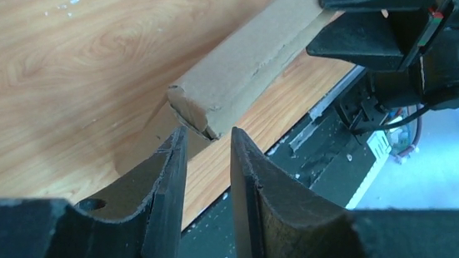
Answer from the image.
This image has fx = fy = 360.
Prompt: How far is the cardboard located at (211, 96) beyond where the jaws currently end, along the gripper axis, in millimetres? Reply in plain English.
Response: In the gripper's forward direction, the gap from the tips to the cardboard located at (211, 96) measures 32 millimetres.

